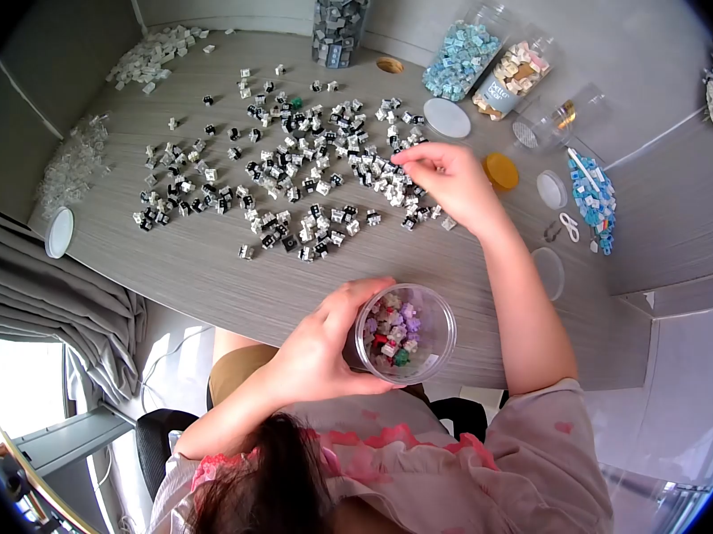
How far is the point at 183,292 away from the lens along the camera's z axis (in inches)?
10.76

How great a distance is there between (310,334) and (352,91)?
0.350 metres

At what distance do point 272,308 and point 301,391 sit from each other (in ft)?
0.321

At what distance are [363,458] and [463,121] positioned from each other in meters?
0.473

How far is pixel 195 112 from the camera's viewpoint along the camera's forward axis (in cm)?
31.2

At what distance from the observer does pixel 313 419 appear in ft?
0.996

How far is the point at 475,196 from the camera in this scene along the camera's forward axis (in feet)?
0.815

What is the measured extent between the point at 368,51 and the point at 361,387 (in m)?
0.500

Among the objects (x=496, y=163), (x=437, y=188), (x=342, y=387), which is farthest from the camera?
(x=496, y=163)

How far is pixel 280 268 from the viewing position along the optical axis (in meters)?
0.294

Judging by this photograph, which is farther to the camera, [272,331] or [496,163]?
[496,163]

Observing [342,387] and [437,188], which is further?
[437,188]

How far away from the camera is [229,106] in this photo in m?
0.322

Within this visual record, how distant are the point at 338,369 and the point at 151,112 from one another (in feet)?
1.549

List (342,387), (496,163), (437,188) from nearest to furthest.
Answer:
(342,387) < (437,188) < (496,163)

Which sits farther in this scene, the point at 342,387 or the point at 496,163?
the point at 496,163

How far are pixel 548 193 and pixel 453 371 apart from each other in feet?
1.151

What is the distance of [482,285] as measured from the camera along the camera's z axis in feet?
1.089

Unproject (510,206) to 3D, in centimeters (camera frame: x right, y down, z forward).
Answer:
(23.8, -9.3, 36.8)

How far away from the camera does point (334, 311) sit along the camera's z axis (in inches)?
8.87

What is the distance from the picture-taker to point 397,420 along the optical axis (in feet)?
1.049

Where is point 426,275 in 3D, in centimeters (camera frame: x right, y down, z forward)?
(8.4, 1.1, 32.1)

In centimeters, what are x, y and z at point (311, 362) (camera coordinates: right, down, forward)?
(-3.9, 8.2, 22.3)
